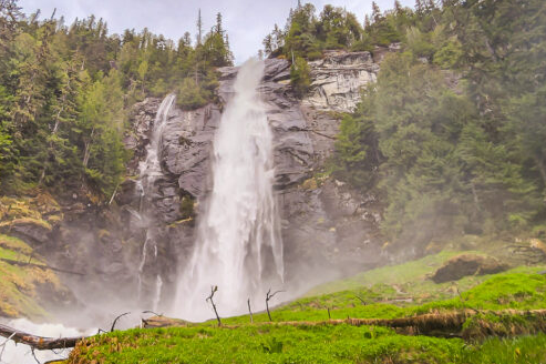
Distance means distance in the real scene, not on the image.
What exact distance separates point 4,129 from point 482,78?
4196 centimetres

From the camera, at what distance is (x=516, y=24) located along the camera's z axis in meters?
24.5

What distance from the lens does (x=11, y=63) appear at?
119 feet

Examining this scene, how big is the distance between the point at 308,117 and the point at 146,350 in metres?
42.4

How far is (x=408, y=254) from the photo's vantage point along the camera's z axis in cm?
2725

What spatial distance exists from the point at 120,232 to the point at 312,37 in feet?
156

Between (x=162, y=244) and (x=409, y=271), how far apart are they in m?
26.4

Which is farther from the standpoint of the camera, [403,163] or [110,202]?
[110,202]

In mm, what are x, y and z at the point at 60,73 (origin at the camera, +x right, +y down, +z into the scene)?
(-24356, -12296, 36879)

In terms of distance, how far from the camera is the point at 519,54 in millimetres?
23446

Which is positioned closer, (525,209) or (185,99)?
(525,209)

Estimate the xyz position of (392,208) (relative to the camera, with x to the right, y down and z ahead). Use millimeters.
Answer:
(10917, 2421, 29415)

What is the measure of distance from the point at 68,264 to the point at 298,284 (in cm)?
2175

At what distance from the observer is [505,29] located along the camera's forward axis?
25.1m

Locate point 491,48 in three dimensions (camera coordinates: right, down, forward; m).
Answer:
(17.53, -10.71, 26.12)

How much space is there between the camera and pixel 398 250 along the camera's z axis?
28.5m

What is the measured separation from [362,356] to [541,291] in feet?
18.8

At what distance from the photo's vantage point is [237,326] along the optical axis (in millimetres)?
11232

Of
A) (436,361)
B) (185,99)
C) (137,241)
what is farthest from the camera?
(185,99)

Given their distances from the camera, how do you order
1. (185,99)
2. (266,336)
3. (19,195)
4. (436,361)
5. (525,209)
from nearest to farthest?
1. (436,361)
2. (266,336)
3. (525,209)
4. (19,195)
5. (185,99)

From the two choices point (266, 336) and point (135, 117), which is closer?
point (266, 336)

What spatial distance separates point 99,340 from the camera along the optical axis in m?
8.33

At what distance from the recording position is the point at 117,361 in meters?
6.73
